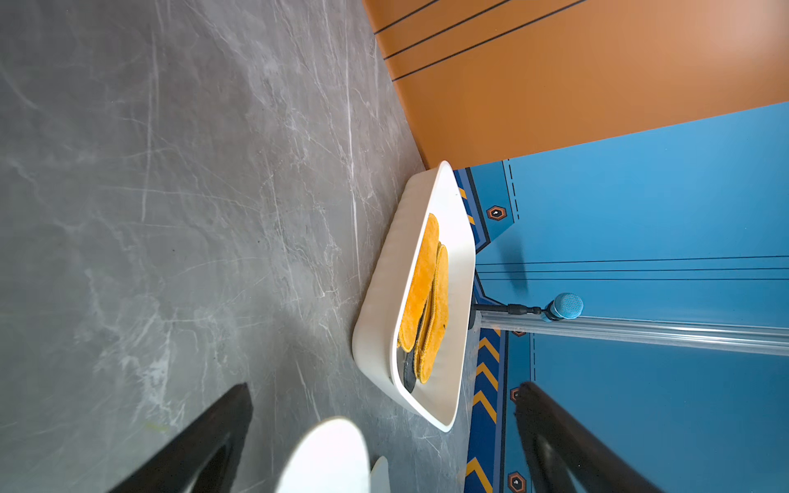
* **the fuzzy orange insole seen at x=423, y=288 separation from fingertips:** 12 in.
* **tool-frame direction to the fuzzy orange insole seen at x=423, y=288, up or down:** Down.
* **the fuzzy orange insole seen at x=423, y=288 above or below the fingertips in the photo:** Above.
